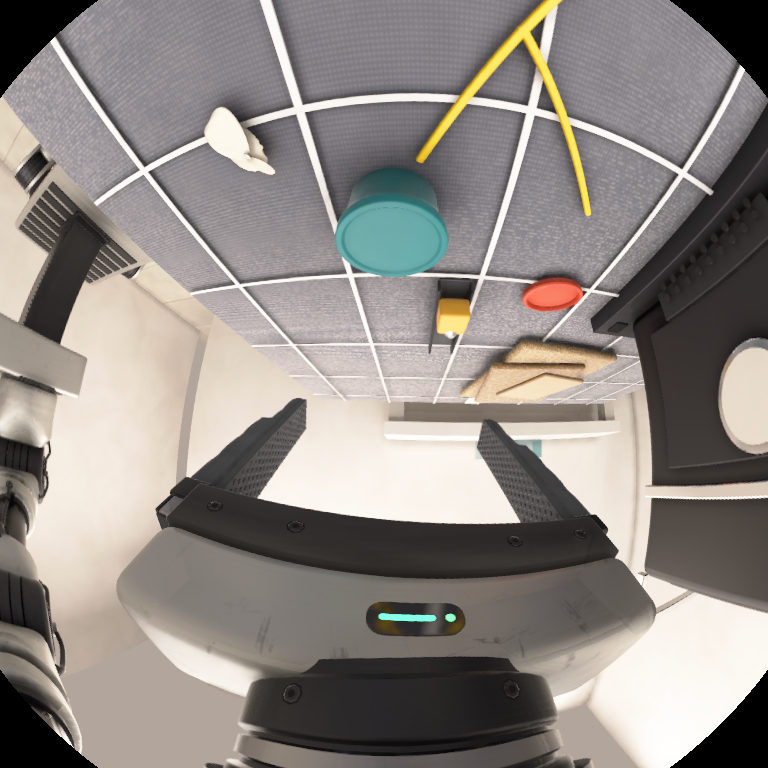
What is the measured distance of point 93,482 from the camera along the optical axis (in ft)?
3.273

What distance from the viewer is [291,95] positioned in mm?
109

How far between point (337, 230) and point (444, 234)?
0.248ft

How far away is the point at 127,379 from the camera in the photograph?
52.83 inches

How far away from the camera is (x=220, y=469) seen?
0.098m

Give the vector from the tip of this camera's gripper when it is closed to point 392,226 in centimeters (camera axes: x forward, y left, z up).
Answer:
(-2.6, 0.2, 13.9)

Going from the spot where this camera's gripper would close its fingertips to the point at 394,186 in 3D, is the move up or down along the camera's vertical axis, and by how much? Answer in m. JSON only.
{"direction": "up", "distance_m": 0.166}

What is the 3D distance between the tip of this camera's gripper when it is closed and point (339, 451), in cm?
102.6

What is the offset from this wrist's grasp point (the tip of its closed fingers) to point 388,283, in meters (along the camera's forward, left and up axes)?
(0.129, 0.002, 0.151)

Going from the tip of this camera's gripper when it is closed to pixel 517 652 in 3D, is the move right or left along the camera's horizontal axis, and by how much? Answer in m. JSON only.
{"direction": "right", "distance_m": 0.017}

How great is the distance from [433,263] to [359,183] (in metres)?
0.088

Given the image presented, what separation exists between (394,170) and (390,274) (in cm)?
8.8

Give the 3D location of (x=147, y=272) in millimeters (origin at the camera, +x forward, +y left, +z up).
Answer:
(1254, 1447, 682)

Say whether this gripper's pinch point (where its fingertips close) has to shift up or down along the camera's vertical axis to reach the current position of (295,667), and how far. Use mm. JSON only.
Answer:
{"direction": "down", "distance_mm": 17}

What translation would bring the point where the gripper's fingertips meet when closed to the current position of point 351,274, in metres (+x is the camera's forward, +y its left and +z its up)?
(0.104, 0.044, 0.154)

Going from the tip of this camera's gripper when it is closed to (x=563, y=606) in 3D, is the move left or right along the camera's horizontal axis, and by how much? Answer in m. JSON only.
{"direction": "right", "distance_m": 0.032}

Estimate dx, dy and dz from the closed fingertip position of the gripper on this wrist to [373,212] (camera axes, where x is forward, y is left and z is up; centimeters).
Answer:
(-3.8, 1.4, 14.3)

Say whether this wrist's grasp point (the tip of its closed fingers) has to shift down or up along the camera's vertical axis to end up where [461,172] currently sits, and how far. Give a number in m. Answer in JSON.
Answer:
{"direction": "up", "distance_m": 0.193}

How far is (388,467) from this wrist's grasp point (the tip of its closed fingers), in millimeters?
991

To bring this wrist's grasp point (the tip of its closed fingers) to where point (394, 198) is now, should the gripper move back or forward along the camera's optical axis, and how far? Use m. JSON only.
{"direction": "back", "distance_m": 0.050}
